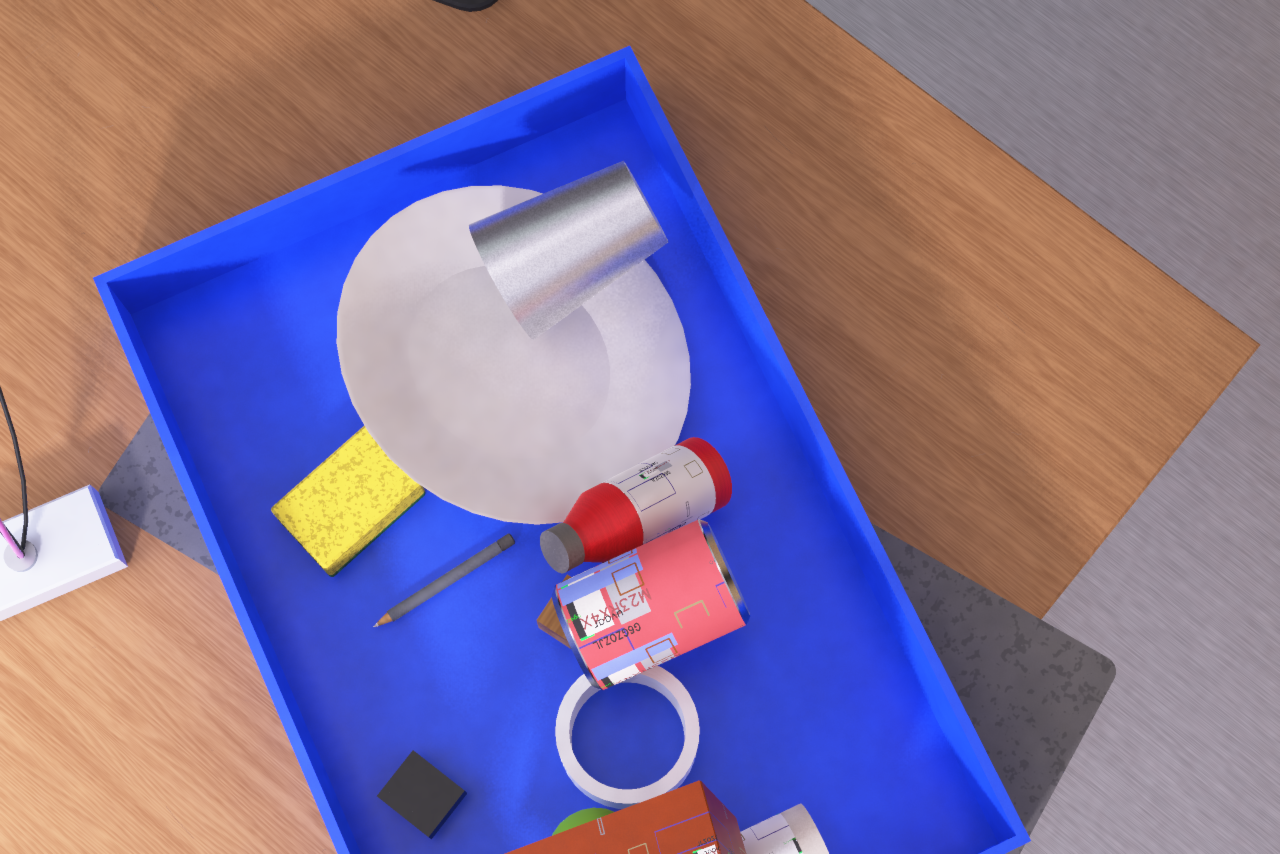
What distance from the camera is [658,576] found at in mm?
1358

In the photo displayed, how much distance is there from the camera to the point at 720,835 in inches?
50.73

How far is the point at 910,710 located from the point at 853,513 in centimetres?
14.6

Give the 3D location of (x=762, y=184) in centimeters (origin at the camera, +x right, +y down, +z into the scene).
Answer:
(8.8, -17.4, 155.9)

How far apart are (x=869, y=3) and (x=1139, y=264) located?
87.8 cm

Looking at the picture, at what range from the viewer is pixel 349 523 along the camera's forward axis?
4.781 feet

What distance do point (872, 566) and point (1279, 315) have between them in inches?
38.73

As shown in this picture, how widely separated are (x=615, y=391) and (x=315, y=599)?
25.1cm

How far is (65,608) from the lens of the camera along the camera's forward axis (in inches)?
58.38

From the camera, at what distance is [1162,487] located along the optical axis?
2.210 meters

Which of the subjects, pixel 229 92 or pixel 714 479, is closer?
pixel 714 479

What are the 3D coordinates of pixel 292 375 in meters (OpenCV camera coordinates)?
(-0.244, -0.036, 1.521)

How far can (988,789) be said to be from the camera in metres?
1.391

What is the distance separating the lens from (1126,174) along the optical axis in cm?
229.5

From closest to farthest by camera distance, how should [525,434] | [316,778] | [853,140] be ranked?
[316,778] → [525,434] → [853,140]

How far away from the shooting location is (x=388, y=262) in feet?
4.829

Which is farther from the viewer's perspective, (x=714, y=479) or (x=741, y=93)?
(x=741, y=93)

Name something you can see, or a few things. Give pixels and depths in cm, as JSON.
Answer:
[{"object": "bottle", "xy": [640, 505], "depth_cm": 140.4}, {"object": "cup", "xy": [567, 245], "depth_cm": 142.5}]
